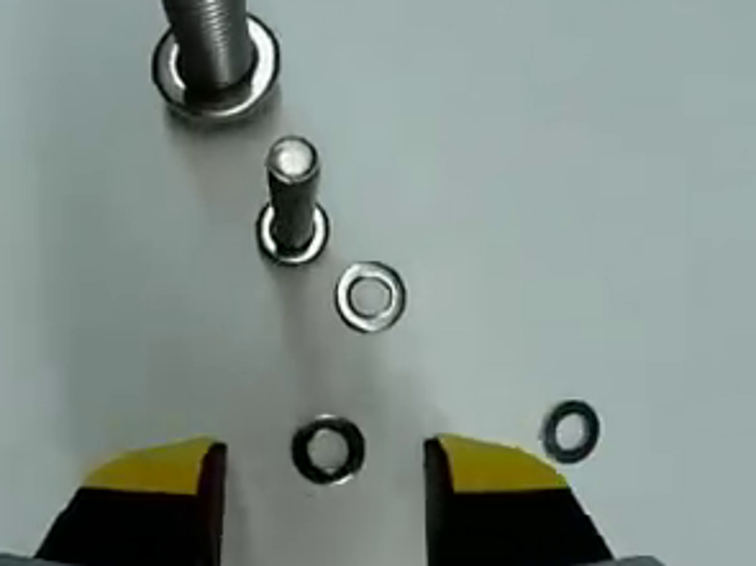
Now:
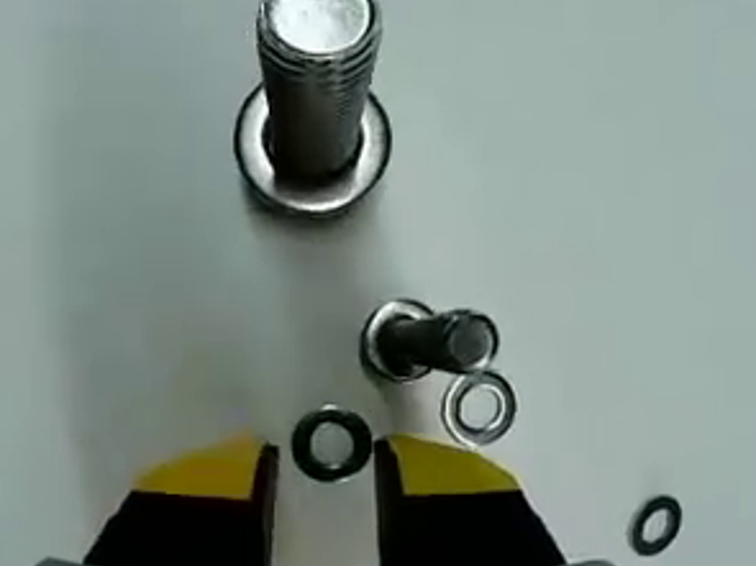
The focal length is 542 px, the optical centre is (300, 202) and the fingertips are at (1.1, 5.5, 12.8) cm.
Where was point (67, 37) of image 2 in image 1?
[42, 20]
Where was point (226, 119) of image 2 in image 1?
[147, 53]
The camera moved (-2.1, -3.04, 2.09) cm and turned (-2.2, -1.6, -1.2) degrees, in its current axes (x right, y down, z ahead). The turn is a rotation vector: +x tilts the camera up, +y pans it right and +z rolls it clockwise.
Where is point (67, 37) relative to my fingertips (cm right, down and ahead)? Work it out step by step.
Same point in image 1: (42, 20)
Lens distortion: too large to triangulate
Depth by eye: about 15.2 cm
Right of the camera: about -7.3 cm
Down from the camera: about -5.2 cm
From the fingertips = (right, down, depth) - fingertips = (-7.3, -5.2, 15.2) - (1.1, 5.5, 12.8) = (-8.4, -10.7, 2.4) cm
Between the fingers? no
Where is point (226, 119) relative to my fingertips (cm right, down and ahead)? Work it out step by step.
Same point in image 1: (147, 53)
Lens distortion: too large to triangulate
Depth by eye: about 14.3 cm
Right of the camera = (x - centre x) * depth / focal length = (226 - 300) * 14.3 / 542 = -2.0 cm
Down from the camera = (y - centre y) * depth / focal length = (119 - 202) * 14.3 / 542 = -2.2 cm
From the fingertips = (right, down, depth) - fingertips = (-2.0, -2.2, 14.3) - (1.1, 5.5, 12.8) = (-3.1, -7.7, 1.5) cm
Between the fingers? no
